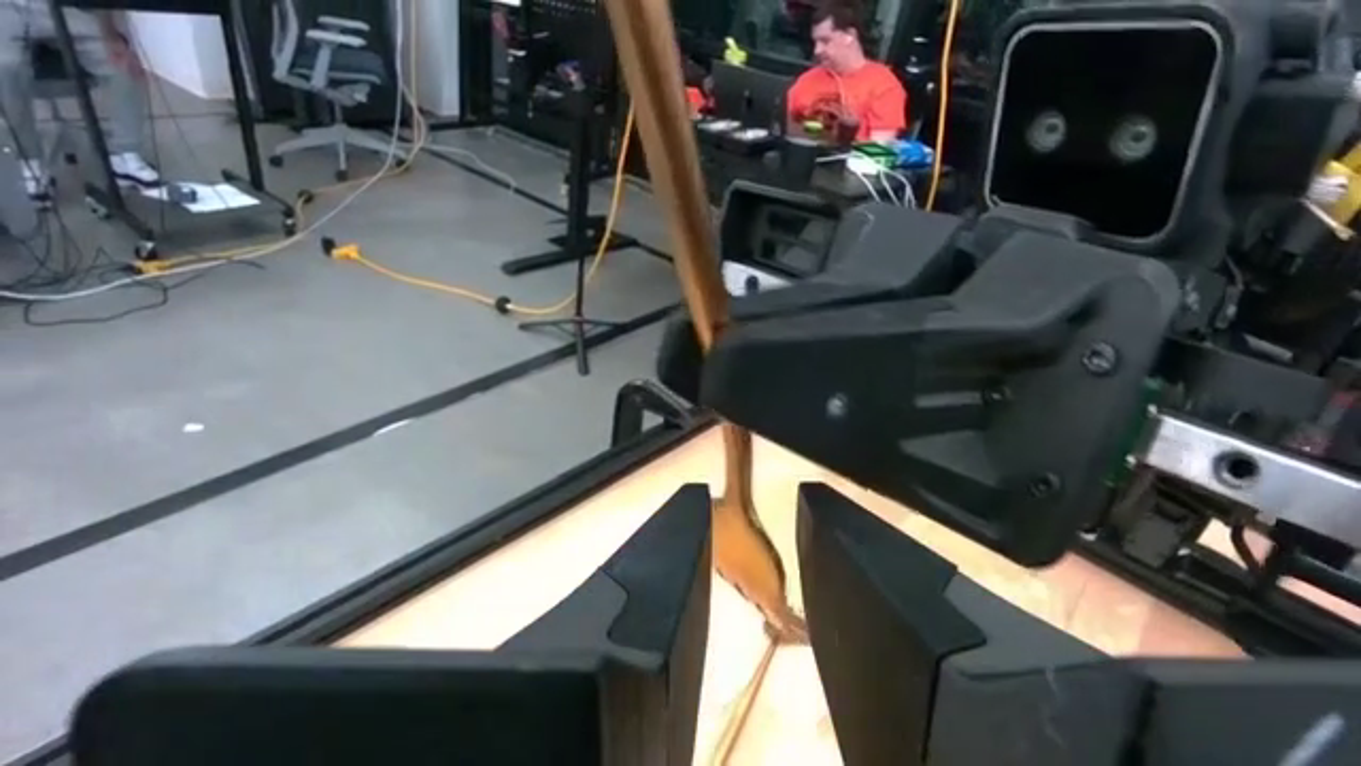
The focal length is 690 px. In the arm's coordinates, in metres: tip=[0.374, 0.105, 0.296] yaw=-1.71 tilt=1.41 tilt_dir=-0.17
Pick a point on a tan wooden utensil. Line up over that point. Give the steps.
Tan wooden utensil: at (660, 107)
Spot straight below the gripper: (750, 510)
Gap right in the image: about -0.024 m
Gap up in the image: about 0.004 m
Image right, in the arm's axes = (cos(yaw), sin(yaw)) = (cos(-1.71), sin(-1.71)) = (-0.139, -0.990)
Image up, in the arm's axes = (-sin(yaw), cos(yaw)) = (0.990, -0.139)
Move = gap right * image right + gap up * image up = -0.024 * (-0.139, -0.990) + 0.004 * (0.990, -0.139) = (0.007, 0.023) m
New position = tip + move = (0.374, 0.105) + (0.007, 0.023) = (0.381, 0.128) m
Length of the move = sqrt(0.007^2 + 0.023^2) = 0.024 m
Lined up before moving (within 0.02 m)? 0.024 >= 0.02, so no
